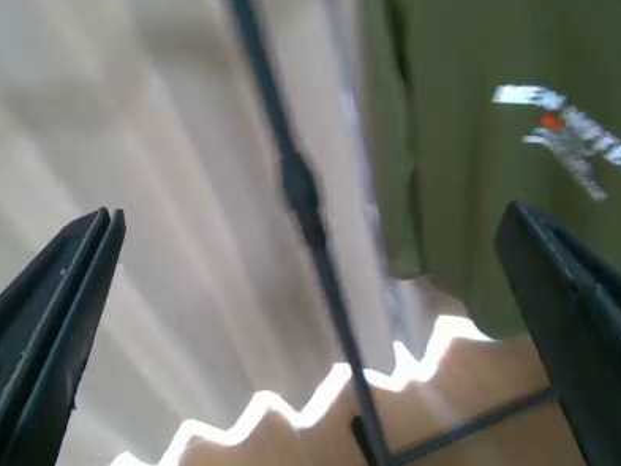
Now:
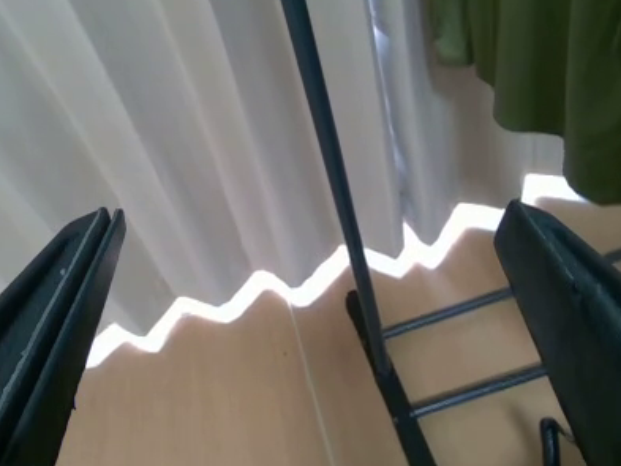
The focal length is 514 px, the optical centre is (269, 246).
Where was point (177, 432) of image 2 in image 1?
out of view
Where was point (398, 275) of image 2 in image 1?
[396, 390]
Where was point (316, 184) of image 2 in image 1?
[319, 327]
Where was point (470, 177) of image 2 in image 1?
[456, 303]
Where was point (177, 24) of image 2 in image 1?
[196, 231]
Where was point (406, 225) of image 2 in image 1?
[397, 341]
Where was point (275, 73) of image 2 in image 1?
[285, 255]
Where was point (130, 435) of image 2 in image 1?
out of view
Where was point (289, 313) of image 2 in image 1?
[295, 435]
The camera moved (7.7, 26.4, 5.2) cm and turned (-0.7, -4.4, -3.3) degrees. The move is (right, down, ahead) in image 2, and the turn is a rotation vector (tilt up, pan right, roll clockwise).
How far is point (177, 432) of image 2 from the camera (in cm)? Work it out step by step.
Same point in image 1: out of view, so can't triangulate
Depth by eye ≈ 96.0 cm
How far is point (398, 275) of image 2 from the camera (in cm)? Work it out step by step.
Same point in image 1: (396, 390)
Lens distortion: small
Without the rotation = (396, 390) rotated by (0.7, 4.4, 3.3) degrees = (430, 395)
Disparity in y = 395 − 275 = 120 px
Pixels from centre = 395 − 246 = 149 px
Depth = (focal length × move down − pixels from centre × move ahead) ÷ disparity = (514 × 26.4 − 149 × 5.2) ÷ 120 = (13569.6 − 774.8) ÷ 120 = 12794.8 ÷ 120 = 106.6 cm
